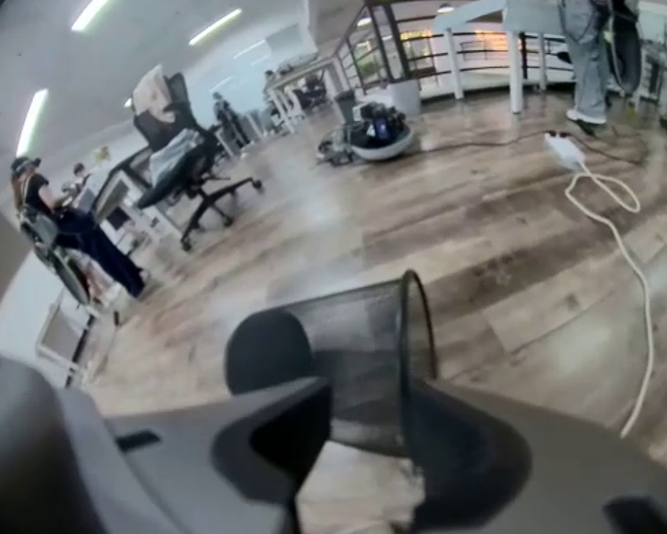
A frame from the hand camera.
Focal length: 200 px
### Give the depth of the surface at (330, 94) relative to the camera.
164 inches or so.

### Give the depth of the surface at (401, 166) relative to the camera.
31 inches or so.

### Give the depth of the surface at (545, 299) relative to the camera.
10 inches or so.

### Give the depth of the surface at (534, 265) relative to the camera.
12 inches or so.

